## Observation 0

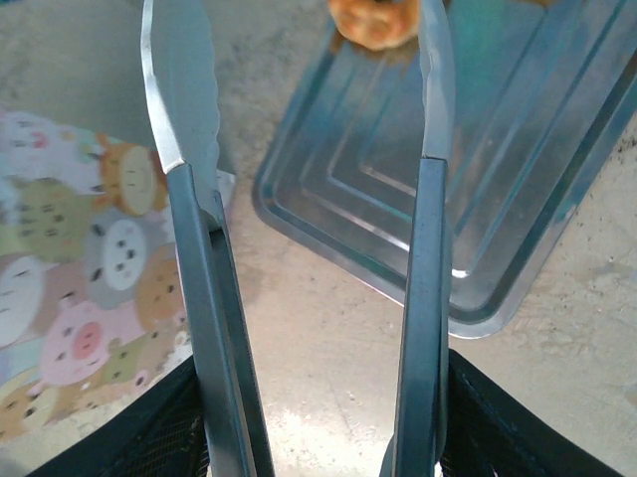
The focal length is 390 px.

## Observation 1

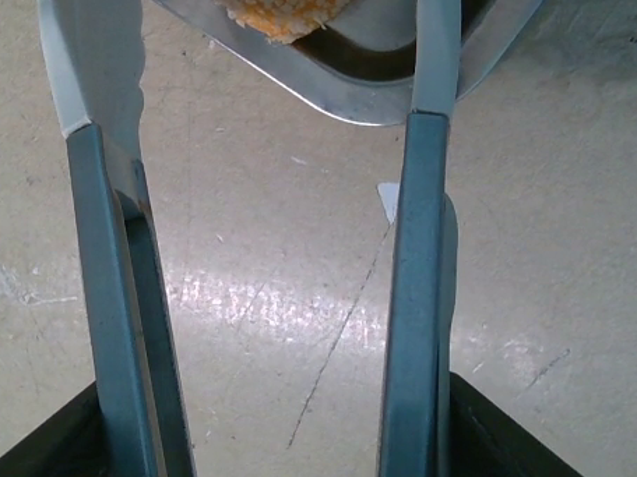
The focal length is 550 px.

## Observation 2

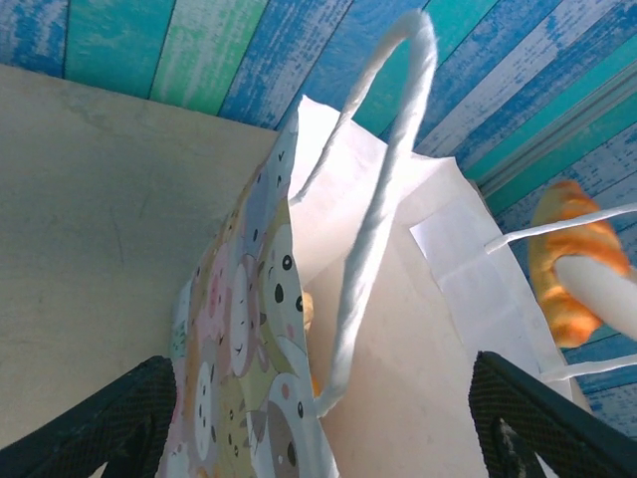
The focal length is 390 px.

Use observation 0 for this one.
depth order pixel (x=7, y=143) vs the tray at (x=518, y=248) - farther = the tray at (x=518, y=248)
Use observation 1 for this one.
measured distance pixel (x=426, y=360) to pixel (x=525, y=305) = 11 cm
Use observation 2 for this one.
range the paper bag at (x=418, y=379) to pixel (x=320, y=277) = 12 cm
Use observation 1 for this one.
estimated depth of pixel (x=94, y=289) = 8 cm
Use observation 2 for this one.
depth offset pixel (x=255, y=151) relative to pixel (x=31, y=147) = 17 cm
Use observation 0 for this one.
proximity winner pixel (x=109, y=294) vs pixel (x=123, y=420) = pixel (x=123, y=420)
